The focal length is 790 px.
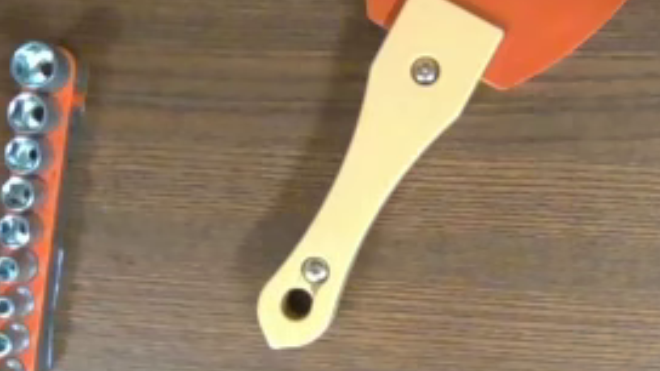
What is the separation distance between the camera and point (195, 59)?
286 millimetres

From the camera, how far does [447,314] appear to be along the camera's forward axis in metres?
0.273

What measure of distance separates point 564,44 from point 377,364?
0.127 metres

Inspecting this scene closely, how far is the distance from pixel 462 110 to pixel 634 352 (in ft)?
0.337

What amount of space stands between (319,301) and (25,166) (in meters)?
0.110

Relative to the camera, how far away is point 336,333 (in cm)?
28.0

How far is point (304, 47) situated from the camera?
0.280 meters

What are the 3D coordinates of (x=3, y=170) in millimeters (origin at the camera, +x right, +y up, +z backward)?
(-116, 6, -298)

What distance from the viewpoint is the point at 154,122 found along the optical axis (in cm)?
28.9

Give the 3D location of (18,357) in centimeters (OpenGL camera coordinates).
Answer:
(-10.5, -5.9, -28.6)

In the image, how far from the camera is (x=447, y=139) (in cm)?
27.2

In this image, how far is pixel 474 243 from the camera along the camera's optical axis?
27.1 cm

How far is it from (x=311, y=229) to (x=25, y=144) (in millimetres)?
102

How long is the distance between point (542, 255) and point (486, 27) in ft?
0.264

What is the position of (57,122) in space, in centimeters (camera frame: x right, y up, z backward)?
(-9.2, 2.2, -28.1)

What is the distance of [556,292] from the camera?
0.267 metres

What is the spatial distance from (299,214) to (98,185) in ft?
0.241

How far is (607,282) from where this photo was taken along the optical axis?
0.867 ft
